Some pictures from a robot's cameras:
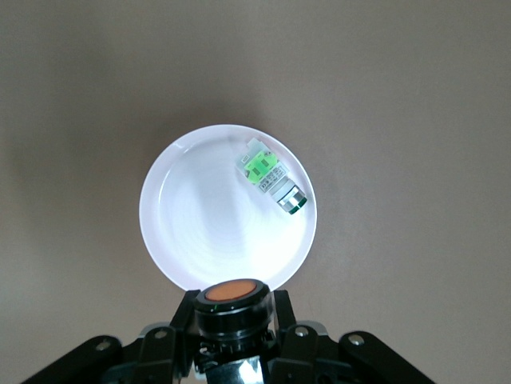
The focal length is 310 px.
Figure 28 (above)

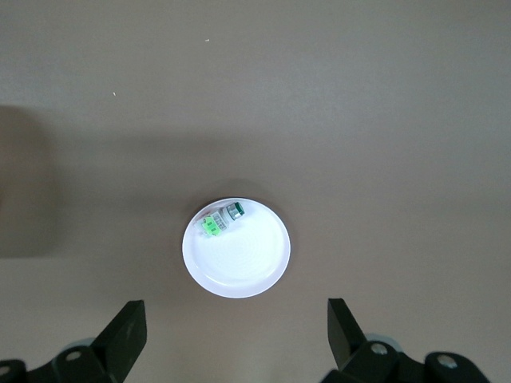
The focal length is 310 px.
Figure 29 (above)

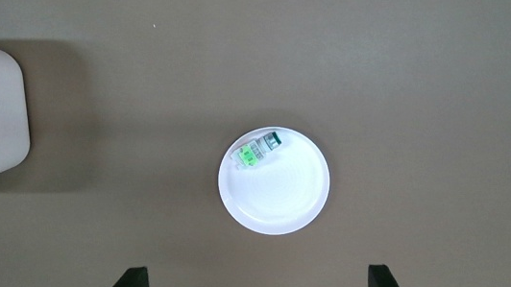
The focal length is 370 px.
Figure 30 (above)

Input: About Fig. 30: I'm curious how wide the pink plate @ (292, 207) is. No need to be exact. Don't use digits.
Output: One hundred eighty-six millimetres.
